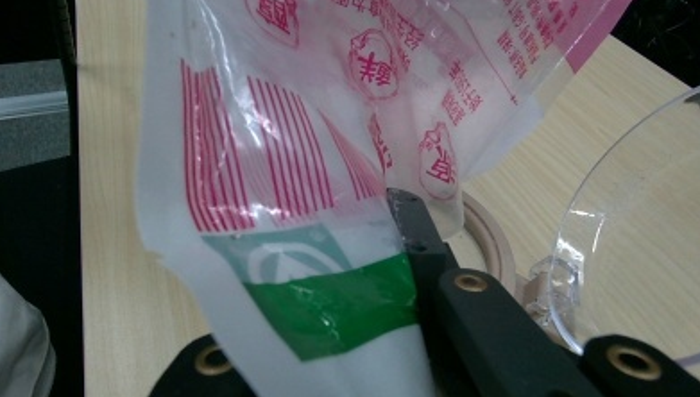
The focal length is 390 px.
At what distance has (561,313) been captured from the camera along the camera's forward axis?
0.403ft

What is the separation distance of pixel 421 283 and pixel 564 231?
8.1 centimetres

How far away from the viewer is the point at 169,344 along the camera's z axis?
0.677 ft

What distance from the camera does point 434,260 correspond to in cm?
8.3

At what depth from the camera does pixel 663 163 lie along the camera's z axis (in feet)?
0.385

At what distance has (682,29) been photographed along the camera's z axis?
5.130 feet

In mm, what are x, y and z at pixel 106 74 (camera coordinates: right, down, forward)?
(-217, -111, 344)

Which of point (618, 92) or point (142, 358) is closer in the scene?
point (142, 358)

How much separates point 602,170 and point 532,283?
1.77 inches

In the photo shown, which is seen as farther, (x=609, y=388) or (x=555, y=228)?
(x=555, y=228)

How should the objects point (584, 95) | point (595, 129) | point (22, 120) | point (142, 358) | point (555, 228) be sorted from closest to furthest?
point (142, 358), point (555, 228), point (595, 129), point (584, 95), point (22, 120)

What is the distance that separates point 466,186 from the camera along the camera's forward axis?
0.981 feet

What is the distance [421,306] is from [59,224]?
1.278 feet

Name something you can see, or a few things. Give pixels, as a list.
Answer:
- bag (330, 161)
- clear lid (659, 242)

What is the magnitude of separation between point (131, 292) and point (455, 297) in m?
0.213

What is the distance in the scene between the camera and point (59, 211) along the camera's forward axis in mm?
358

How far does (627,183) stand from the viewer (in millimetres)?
125

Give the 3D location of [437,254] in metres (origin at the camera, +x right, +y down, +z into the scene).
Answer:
(0.019, 0.012, 0.084)
